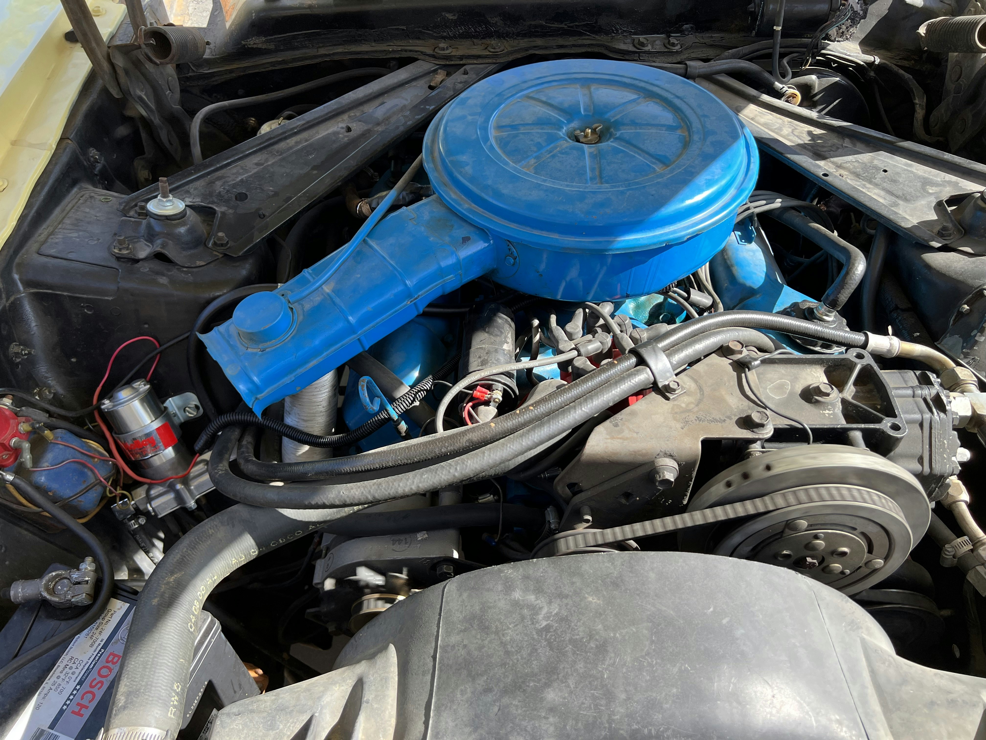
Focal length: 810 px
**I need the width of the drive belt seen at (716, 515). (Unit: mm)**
15 mm

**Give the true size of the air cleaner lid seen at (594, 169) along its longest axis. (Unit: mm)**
381 mm

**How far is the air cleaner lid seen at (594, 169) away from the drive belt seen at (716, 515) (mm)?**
403 mm

